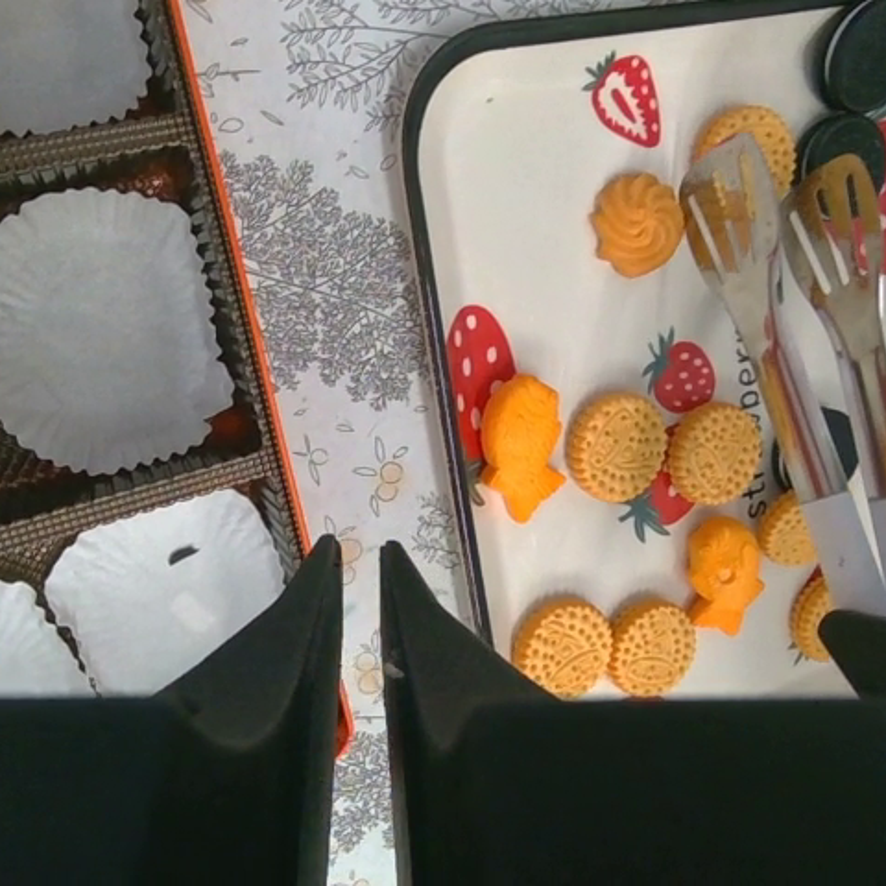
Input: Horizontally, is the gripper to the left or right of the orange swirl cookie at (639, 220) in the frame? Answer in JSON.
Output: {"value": "left"}
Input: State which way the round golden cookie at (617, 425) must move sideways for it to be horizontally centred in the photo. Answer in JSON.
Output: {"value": "left"}
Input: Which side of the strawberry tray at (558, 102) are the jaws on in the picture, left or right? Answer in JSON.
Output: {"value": "left"}
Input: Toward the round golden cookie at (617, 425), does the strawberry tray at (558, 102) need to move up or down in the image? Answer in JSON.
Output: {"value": "down"}
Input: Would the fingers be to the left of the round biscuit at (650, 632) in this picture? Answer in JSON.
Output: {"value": true}
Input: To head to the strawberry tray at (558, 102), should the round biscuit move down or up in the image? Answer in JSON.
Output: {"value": "up"}
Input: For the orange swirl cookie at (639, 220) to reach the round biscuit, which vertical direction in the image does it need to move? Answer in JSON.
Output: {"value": "down"}
